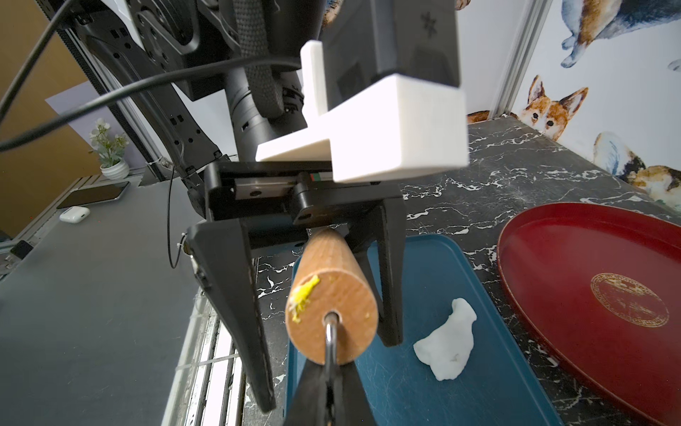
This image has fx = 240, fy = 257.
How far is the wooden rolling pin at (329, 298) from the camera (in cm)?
7.9
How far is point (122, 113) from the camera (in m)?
0.566
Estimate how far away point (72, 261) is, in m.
0.482
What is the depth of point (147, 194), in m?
0.626
